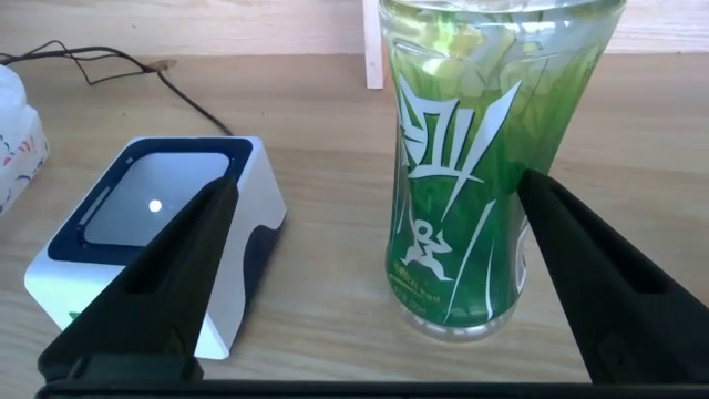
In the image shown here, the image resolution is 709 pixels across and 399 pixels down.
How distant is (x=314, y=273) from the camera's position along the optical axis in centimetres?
22.4

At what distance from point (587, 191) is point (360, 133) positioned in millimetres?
191

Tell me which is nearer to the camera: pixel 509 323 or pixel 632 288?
pixel 632 288

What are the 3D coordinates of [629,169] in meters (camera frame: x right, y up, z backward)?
(0.208, 0.022, -0.269)

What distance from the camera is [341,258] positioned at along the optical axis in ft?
0.756

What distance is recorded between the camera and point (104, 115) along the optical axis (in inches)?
16.80

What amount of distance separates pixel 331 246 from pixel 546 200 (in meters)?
0.156

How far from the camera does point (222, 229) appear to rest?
106mm

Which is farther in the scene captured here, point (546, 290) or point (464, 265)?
point (546, 290)

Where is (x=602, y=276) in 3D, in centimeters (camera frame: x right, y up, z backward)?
(5.6, -1.7, -8.0)

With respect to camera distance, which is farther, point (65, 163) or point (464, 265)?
point (65, 163)

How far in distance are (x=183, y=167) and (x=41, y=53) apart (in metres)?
0.490

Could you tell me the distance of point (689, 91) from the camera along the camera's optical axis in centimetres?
34.0

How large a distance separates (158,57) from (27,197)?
0.330m

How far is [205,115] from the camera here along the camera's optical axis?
40.1 centimetres

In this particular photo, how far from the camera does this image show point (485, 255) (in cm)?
13.8

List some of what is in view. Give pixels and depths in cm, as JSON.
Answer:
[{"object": "white barcode scanner", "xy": [153, 197], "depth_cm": 21.7}, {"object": "green-labelled bottle", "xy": [476, 166], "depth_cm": 11.4}]

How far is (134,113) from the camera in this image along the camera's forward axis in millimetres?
425
